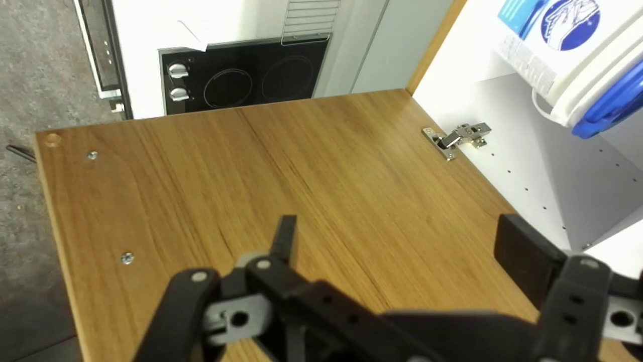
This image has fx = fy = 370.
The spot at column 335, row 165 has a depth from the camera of 41.0cm.
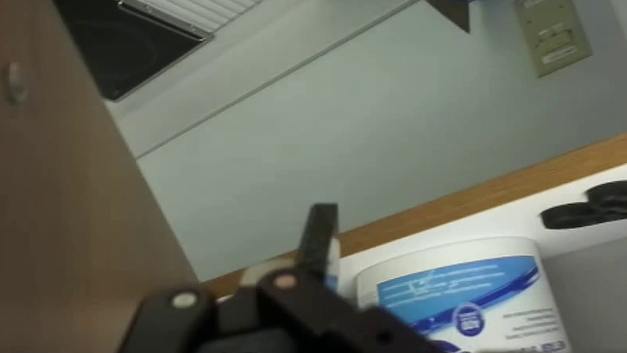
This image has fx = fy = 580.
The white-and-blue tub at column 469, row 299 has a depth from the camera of 42.9cm.
